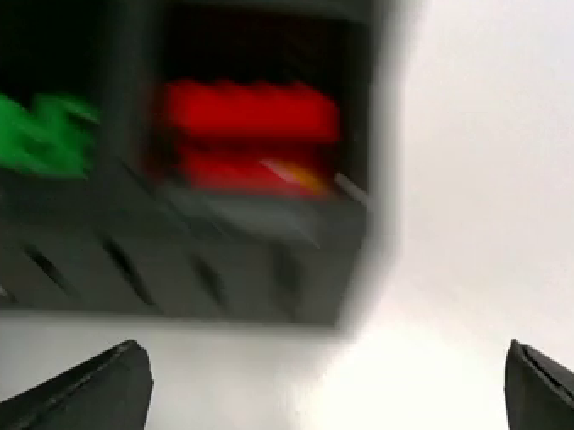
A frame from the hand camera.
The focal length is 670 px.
Taking depth into account, what's the distance between the spot at pixel (571, 325) and the spot at pixel (517, 92)?
Options: 151mm | 86mm | 267mm
151mm
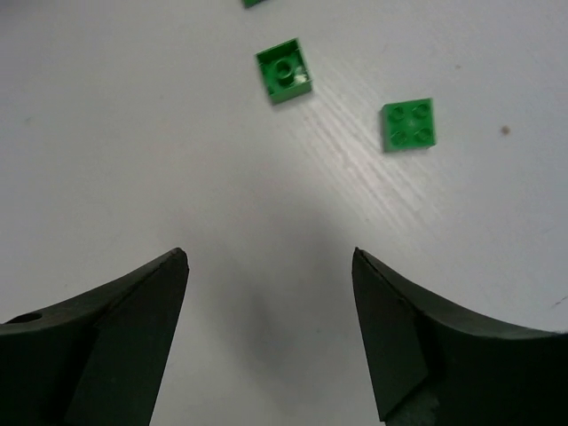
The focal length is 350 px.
Taking depth into account, what's the distance between the spot at pixel (137, 240) and the spot at pixel (467, 85)?
Options: 60mm | 599mm | 130mm | 279mm
279mm
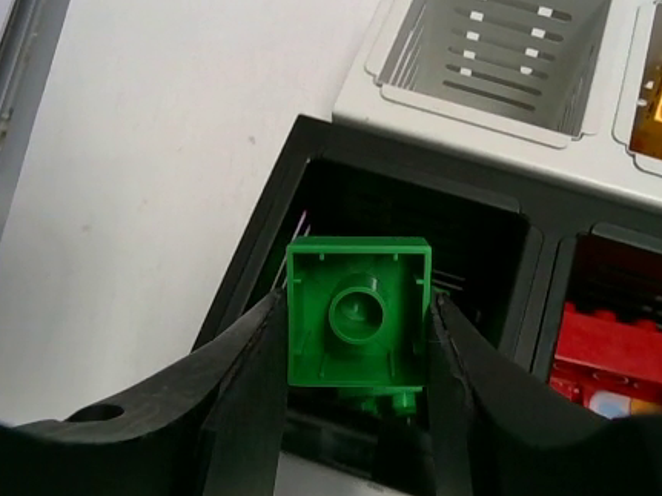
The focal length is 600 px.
Taking depth into account, what's the distance between the spot at pixel (513, 401) and the spot at pixel (114, 318)?
Options: 520mm | 283mm
283mm
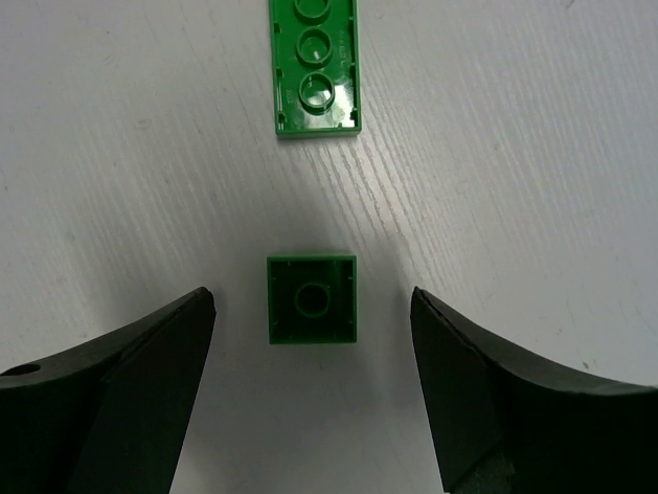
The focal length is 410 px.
Taking depth into account, what's the distance between the spot at pixel (279, 19) and the spot at pixel (112, 420)?
Options: 272mm | 141mm
141mm
